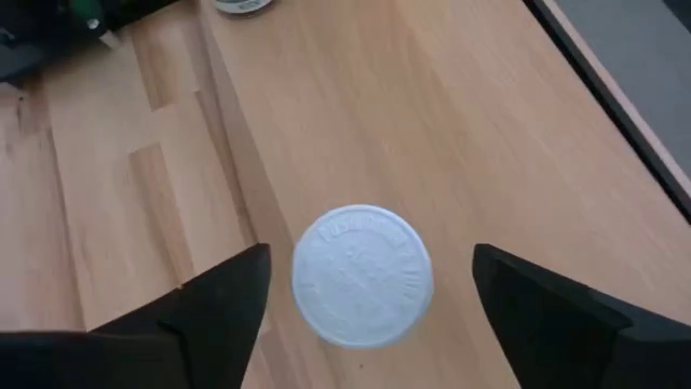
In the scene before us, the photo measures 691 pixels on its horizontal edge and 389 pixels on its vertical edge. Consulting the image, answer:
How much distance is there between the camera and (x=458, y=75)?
8.65 inches

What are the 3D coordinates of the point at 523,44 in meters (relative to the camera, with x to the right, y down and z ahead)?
(0.112, -0.094, 0.217)

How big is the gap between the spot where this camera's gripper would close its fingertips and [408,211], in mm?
100

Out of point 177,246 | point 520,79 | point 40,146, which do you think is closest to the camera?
point 520,79

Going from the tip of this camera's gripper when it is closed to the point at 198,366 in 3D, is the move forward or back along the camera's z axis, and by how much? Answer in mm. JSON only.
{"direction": "back", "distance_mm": 45}

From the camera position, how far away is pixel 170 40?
0.321m

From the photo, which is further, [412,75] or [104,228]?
[104,228]

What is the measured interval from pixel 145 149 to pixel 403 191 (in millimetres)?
223

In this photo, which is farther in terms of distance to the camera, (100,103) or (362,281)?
(100,103)

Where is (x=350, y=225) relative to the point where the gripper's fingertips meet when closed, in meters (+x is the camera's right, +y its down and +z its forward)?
(-0.008, -0.009, 0.000)

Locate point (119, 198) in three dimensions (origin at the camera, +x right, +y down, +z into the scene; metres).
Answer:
(-0.183, 0.002, 0.288)

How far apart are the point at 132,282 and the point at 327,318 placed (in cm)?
22.8

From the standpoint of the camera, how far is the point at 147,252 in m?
0.272

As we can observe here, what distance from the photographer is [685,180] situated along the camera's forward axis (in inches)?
8.37

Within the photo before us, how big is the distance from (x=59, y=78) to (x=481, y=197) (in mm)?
386

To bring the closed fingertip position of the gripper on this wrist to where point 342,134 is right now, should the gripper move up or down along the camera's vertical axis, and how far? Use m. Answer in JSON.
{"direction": "up", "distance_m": 0.057}

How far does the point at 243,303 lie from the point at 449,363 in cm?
14.0

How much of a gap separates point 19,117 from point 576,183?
1.487 feet

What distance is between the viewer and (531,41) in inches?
8.53

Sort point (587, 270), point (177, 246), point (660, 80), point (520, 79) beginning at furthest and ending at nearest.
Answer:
point (660, 80)
point (177, 246)
point (520, 79)
point (587, 270)

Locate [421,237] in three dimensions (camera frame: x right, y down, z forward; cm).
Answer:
(4.5, 2.4, 20.0)

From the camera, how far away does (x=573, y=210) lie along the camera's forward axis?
190 mm

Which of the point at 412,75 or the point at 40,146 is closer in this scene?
the point at 412,75

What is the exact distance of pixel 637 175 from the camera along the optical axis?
18.8 cm

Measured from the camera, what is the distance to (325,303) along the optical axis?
105 mm

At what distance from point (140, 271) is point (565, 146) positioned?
302 mm

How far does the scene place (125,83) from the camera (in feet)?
1.037
